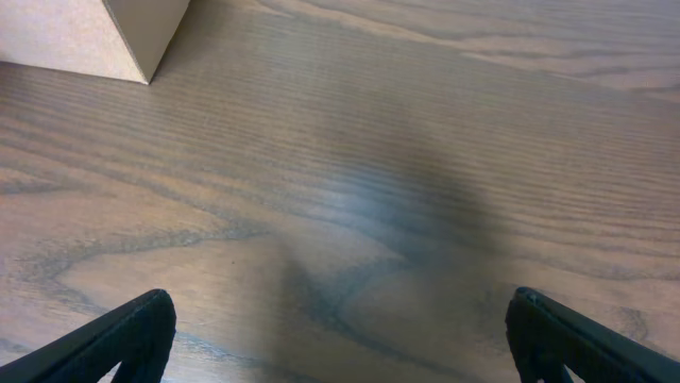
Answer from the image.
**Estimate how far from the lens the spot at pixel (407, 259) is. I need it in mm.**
192 mm from the camera.

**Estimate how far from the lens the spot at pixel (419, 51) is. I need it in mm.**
270 mm from the camera.

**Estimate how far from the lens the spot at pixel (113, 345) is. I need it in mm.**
74 mm from the camera.

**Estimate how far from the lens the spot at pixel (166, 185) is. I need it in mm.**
197 mm from the camera.

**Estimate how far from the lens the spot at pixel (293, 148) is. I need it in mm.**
217 mm from the camera.

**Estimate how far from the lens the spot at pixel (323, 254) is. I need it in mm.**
188 mm from the camera.

